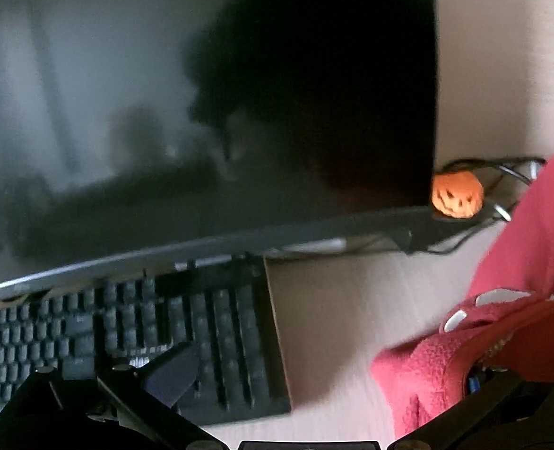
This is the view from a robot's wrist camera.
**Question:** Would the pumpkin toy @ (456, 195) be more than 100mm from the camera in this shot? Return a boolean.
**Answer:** True

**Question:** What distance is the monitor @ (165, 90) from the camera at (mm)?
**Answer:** About 188mm

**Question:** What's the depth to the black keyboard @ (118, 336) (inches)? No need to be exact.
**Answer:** About 10in

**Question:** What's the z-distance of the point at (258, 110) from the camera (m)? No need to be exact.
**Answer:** About 0.20m

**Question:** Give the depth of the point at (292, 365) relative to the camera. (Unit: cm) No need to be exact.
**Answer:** About 27cm

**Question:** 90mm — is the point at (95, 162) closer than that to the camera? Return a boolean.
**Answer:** False

